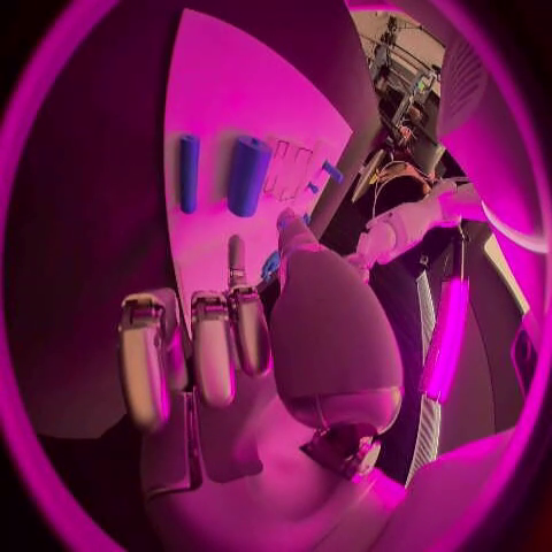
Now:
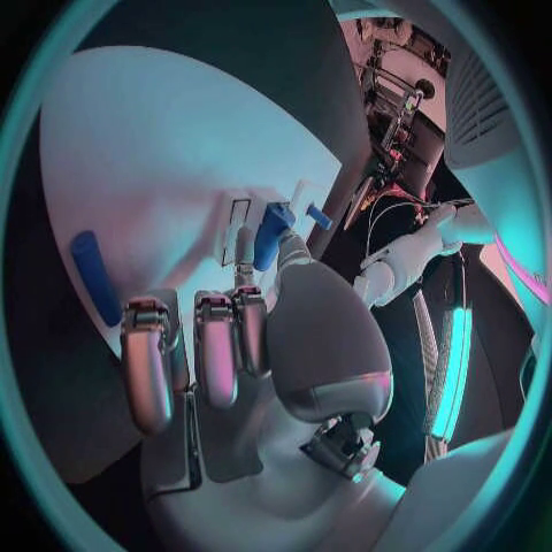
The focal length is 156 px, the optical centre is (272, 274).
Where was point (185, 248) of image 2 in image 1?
hidden
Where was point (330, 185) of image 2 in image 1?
[341, 147]
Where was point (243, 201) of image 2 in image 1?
[282, 143]
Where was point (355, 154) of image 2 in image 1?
[365, 123]
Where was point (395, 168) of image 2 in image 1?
[402, 142]
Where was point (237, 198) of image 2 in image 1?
[279, 139]
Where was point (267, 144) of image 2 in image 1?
[298, 106]
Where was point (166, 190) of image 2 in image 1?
[237, 124]
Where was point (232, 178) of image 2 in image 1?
[275, 126]
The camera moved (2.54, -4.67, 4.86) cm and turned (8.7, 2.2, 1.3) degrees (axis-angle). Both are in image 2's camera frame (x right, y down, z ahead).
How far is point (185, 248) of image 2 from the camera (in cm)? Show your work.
In image 1: hidden, so can't triangulate
Depth by eye ≈ 10.9 cm
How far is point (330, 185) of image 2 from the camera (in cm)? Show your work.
In image 1: (341, 147)
Lens distortion: too large to triangulate
Depth by eye ≈ 28.9 cm
